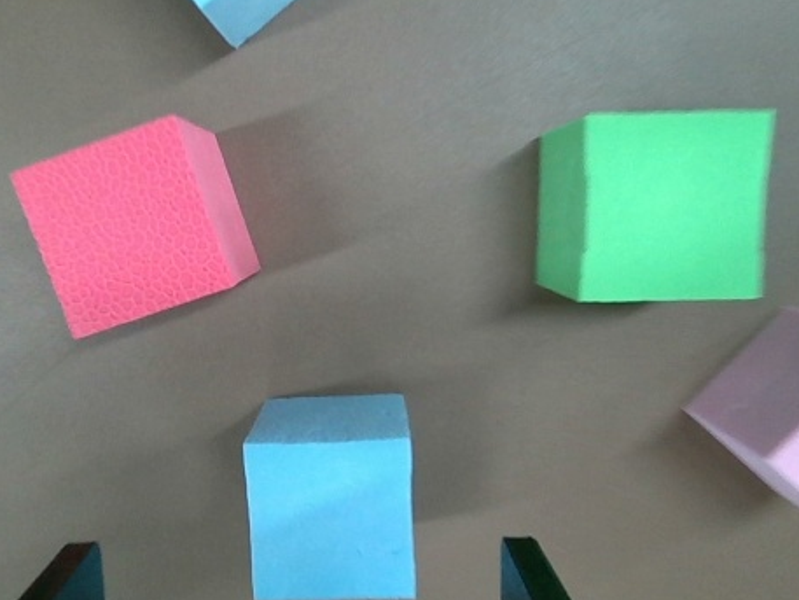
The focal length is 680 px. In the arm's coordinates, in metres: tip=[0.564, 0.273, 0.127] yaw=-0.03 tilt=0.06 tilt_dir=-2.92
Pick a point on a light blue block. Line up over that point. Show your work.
Light blue block: pixel (331, 497)
Spot straight below the gripper: (326, 448)
Gap right in the image ≈ 0.002 m
Gap up in the image ≈ -0.017 m
Image right, in the arm's axes = (cos(yaw), sin(yaw)) = (cos(-0.03), sin(-0.03)) = (1.000, -0.030)
Image up, in the arm's axes = (-sin(yaw), cos(yaw)) = (0.030, 1.000)
Move = gap right × image right + gap up × image up = 0.002 × (1.000, -0.030) + (-0.017) × (0.030, 1.000) = (0.001, -0.017) m
New position = tip + move = (0.564, 0.273) + (0.001, -0.017) = (0.565, 0.256) m
Distance to move = √(0.001² + (-0.017)²) = 0.017 m
Lined up already (within 0.02 m)? 0.017 < 0.02, so yes
